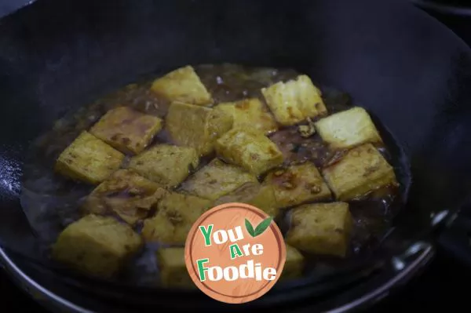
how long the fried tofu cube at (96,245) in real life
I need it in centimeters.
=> Around 4.0 cm.
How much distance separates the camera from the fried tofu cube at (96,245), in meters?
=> Around 0.351 m.
